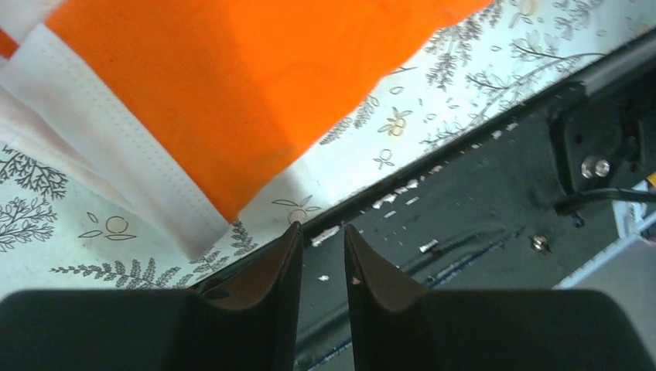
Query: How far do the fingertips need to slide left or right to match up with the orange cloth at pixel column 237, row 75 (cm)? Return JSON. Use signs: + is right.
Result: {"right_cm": -2.9}
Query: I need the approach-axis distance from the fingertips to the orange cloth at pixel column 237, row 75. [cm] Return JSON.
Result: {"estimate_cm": 2.0}
